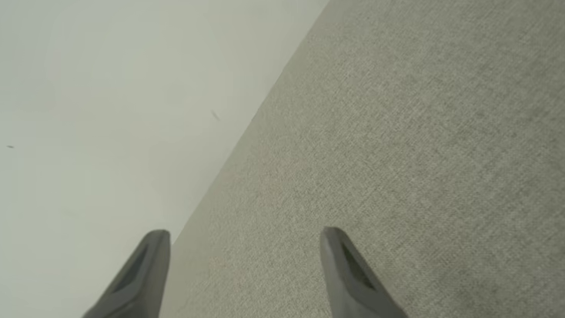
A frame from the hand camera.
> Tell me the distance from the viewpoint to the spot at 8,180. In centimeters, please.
57.8 cm
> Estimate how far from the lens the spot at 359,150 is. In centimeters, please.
21.7 cm
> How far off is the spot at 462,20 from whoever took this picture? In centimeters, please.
20.1 cm
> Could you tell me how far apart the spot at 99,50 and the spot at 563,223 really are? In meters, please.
0.554 m
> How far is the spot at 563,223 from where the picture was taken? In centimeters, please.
12.2 cm
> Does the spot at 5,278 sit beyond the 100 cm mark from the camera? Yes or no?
No
